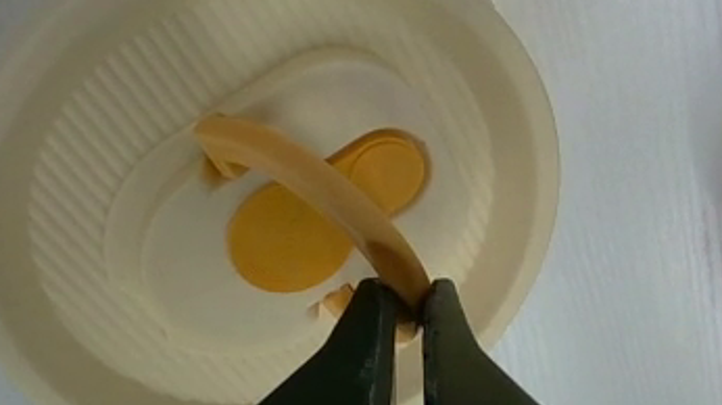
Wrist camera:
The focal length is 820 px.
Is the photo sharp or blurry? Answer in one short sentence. The photo is somewhat soft and blurry.
Which way is the thin orange loop handle @ column 318, row 176 from the fingertips, left or right, and how far, in m? Looks like 0.016 m left.
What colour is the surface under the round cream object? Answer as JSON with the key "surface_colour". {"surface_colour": "white"}
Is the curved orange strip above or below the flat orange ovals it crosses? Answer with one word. Above
